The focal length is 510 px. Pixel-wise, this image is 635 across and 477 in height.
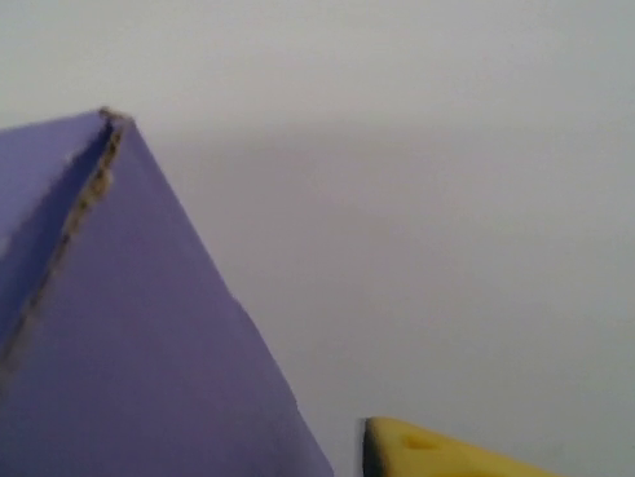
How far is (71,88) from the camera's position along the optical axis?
352 millimetres

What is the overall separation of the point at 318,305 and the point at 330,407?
49 mm

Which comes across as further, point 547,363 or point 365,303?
point 365,303

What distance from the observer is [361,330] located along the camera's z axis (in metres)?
0.24

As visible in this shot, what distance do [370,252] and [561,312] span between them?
0.298 ft

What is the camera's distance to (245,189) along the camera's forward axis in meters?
0.29

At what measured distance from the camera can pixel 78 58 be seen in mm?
366

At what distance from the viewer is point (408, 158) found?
0.926 ft

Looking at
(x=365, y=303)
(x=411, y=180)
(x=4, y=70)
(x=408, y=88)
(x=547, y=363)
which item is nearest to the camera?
(x=547, y=363)

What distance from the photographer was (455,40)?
320 millimetres

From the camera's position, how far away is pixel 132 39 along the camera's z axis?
14.47 inches

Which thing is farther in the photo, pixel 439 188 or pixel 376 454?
pixel 439 188

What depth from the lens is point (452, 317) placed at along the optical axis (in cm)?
23.6

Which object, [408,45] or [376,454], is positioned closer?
[376,454]

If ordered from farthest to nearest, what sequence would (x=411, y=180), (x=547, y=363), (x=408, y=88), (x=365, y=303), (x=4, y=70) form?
(x=4, y=70) > (x=408, y=88) > (x=411, y=180) > (x=365, y=303) > (x=547, y=363)

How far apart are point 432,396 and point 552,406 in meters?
0.05

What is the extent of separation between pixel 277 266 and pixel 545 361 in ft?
0.43

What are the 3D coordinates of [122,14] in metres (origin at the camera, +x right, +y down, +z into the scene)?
(-0.150, -0.172, 0.384)

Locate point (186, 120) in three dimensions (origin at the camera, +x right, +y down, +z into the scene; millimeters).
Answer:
(-83, -75, 320)

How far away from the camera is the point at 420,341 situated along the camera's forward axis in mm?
233

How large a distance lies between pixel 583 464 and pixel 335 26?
0.29 metres

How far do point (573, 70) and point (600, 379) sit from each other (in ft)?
0.58

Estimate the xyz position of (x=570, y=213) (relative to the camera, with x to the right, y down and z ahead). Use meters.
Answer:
(0.123, -0.012, 0.253)
